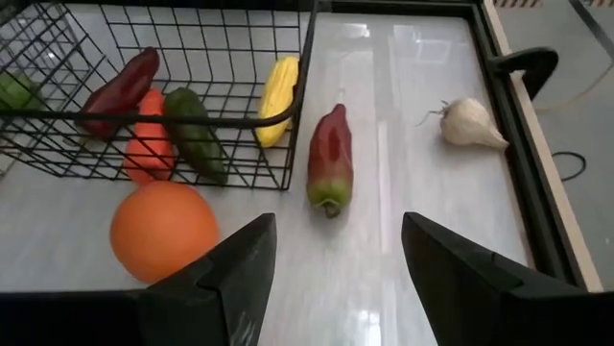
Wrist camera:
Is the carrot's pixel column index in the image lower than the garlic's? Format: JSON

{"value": "yes"}

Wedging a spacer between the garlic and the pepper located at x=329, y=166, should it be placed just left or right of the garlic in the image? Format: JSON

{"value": "left"}

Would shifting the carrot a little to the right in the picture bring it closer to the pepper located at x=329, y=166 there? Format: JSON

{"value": "yes"}

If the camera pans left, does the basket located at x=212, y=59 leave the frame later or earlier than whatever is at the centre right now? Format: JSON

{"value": "later"}

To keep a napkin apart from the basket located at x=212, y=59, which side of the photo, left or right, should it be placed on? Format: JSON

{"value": "right"}

